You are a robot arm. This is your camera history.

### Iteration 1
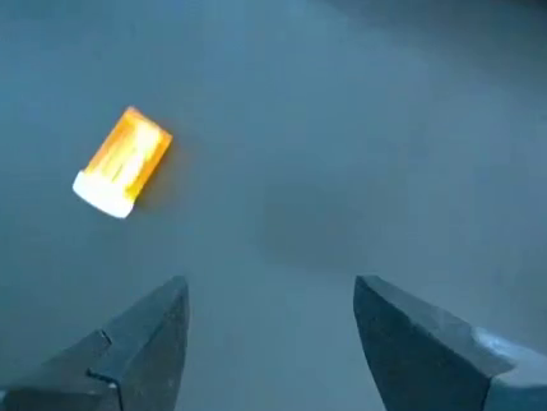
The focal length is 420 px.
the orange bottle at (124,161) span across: 4.3cm

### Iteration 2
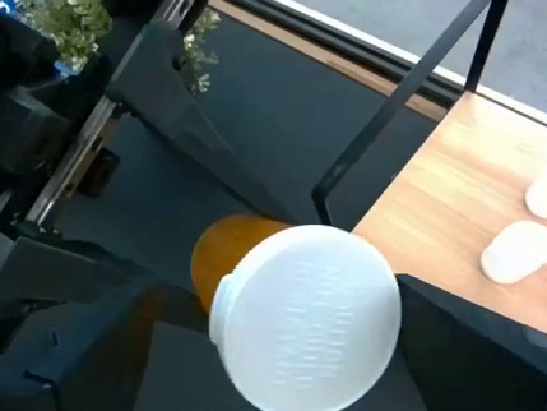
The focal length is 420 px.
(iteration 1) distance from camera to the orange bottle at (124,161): 30.3cm
